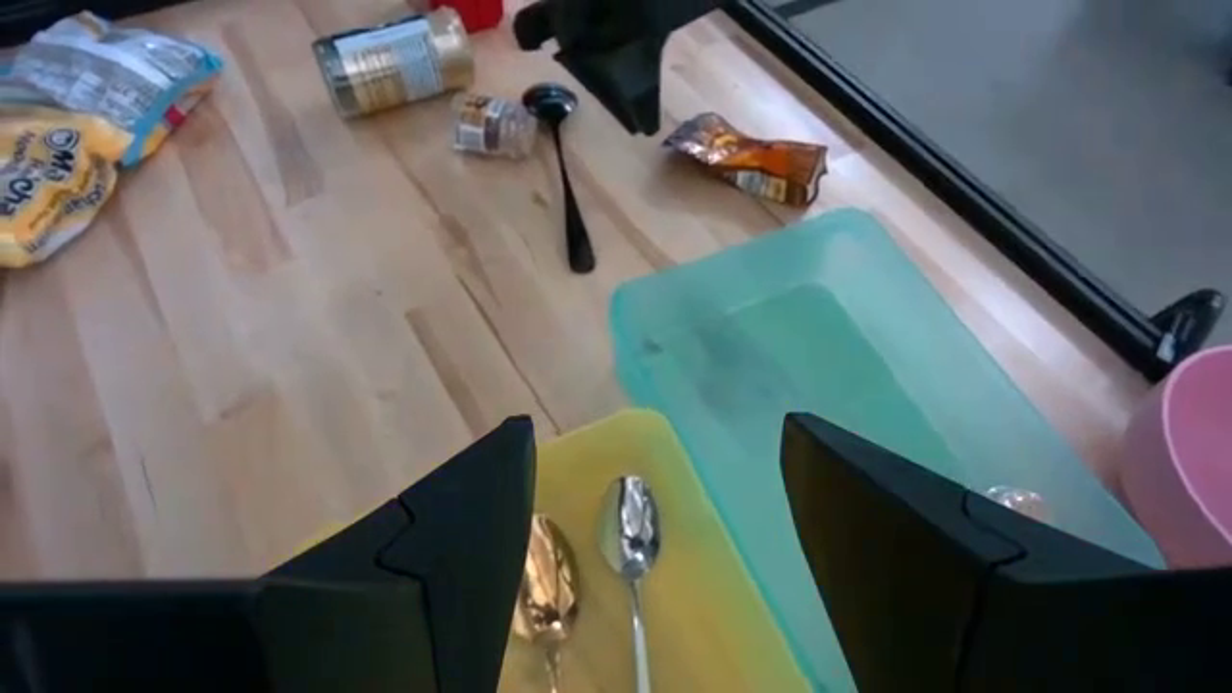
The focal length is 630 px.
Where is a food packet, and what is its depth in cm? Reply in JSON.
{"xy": [772, 166], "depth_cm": 46.8}
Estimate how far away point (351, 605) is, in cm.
4.5
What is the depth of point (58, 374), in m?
0.376
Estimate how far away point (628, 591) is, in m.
0.334
